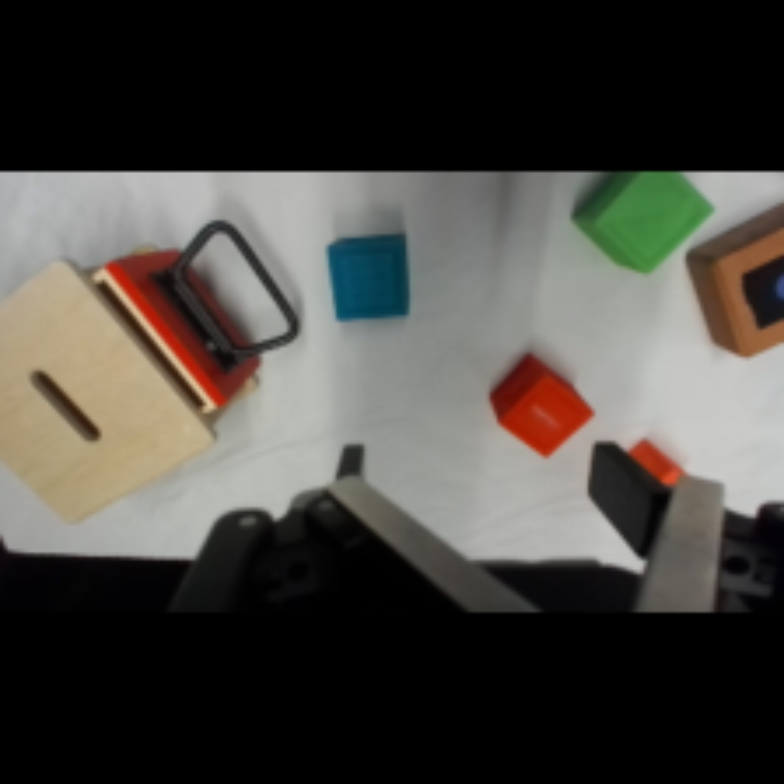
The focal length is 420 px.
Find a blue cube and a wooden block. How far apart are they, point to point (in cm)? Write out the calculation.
Blue cube: at (369, 278), depth ≈ 31.1 cm
Wooden block: at (743, 281), depth ≈ 30.6 cm
Gap in the image plane ≈ 27.1 cm
Depth gap = 31.1 - 30.6 = 0.5 cm
Total distance = sqrt(gap in the image plane^2 + depth gap^2) = sqrt(27.1^2 + 0.5^2) = 27.1 cm
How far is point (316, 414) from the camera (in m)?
0.41
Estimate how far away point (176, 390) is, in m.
0.29
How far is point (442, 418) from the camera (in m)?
0.40
